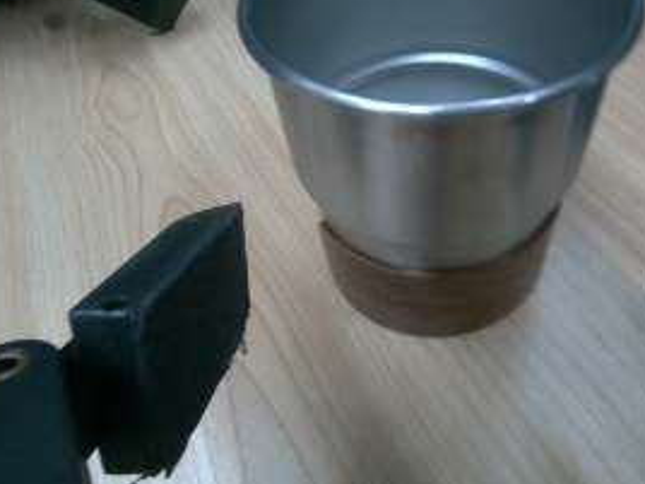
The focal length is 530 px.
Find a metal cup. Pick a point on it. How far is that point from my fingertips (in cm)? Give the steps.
Where the fingertips would meet: at (440, 242), depth ≈ 11.2 cm
Metal cup: at (439, 34), depth ≈ 14.6 cm
Ahead = object depth - fingertip depth = 14.6 - 11.2 = 3.4 cm
Right of the fingertips ≈ 0.2 cm
Down from the fingertips ≈ -5.6 cm
Distance = √(ahead² + right² + down²) = √(3.4² + 0.2² + (-5.6)²) = 6.6 cm
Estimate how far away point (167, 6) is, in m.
0.240
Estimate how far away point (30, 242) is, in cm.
17.4
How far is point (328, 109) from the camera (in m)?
0.084
